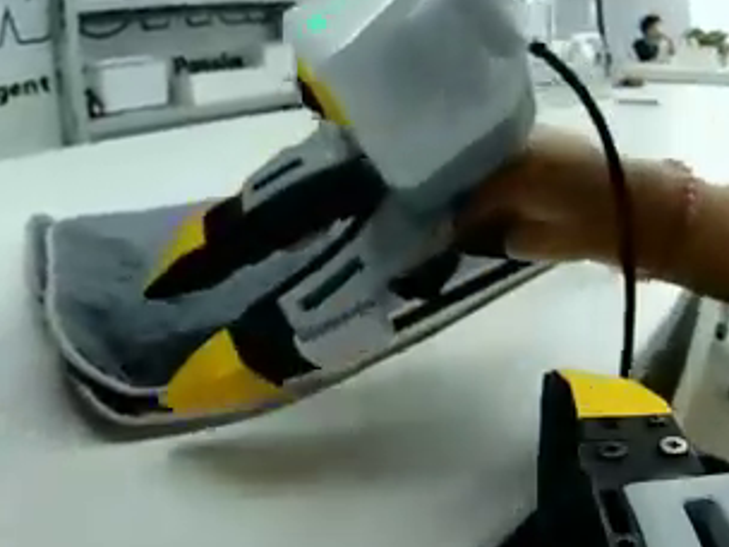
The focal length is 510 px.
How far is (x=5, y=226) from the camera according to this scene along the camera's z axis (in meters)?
0.48

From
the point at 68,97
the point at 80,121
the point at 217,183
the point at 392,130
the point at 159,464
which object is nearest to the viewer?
the point at 392,130

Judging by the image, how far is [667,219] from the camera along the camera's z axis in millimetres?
181

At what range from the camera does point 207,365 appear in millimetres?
189

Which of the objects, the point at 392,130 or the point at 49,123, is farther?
the point at 49,123

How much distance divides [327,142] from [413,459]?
0.14m

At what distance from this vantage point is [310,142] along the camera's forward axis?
9.24 inches

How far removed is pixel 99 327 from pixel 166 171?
1.759ft

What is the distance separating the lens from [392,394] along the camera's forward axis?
244 mm

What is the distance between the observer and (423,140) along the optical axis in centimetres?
15.3

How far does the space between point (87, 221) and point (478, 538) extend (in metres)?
0.43

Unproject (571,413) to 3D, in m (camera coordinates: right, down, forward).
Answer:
(0.045, 0.031, 0.100)

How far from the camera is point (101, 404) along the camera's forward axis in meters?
0.21

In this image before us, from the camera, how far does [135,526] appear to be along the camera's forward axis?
0.16 meters

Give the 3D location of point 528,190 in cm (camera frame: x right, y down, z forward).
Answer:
(6.3, -2.8, 18.4)

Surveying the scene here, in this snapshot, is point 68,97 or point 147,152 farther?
point 68,97

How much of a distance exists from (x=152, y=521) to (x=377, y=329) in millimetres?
111

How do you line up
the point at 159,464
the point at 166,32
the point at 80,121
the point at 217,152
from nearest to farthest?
the point at 159,464 < the point at 217,152 < the point at 80,121 < the point at 166,32

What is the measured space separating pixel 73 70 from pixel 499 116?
227.5 centimetres

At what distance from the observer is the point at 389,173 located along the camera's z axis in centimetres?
16.0

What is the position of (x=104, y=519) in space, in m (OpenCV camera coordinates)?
(-0.090, 0.100, 0.161)

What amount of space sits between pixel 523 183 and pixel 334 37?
0.09 m

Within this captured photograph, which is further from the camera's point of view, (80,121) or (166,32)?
(166,32)
